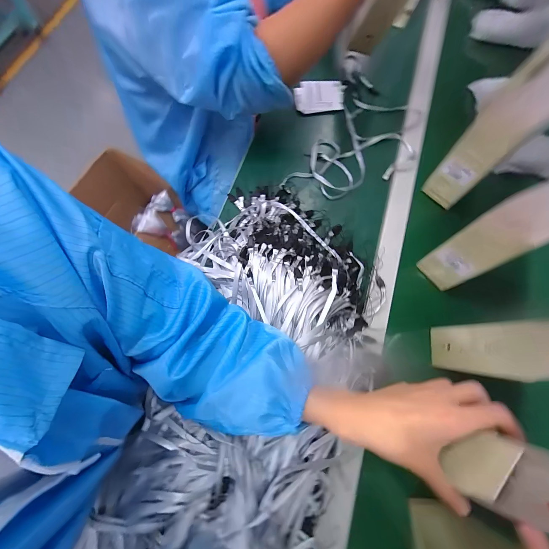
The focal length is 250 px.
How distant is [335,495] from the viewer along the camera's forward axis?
0.344 m

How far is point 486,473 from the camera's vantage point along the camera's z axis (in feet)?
0.691

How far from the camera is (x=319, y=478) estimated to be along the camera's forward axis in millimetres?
338

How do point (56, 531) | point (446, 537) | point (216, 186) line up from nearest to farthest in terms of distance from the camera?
point (56, 531) < point (446, 537) < point (216, 186)

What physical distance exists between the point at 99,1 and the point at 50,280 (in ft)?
1.873

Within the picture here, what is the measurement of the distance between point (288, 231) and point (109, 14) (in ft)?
1.609

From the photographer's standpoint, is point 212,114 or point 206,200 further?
point 206,200

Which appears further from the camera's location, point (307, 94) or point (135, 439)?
point (307, 94)

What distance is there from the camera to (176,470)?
32.0 cm

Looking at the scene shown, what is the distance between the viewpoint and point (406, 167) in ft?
1.653

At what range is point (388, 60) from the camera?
0.789m

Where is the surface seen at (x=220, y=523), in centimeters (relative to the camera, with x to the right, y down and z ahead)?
(-6.5, 30.1, 30.1)

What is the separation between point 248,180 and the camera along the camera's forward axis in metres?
0.524

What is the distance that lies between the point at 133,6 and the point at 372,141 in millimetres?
473

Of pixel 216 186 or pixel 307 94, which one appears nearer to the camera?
pixel 307 94

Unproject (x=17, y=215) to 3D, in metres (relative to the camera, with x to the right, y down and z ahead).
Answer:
(-0.175, -0.040, 0.169)

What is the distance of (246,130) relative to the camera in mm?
602

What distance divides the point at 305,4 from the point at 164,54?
24.3cm

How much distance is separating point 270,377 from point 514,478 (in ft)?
0.835

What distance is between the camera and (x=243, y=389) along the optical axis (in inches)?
9.79

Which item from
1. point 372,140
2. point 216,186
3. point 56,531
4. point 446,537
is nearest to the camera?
point 56,531

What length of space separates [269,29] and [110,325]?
1.731 feet

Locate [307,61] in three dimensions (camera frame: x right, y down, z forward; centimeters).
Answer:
(7.6, -49.1, 57.3)
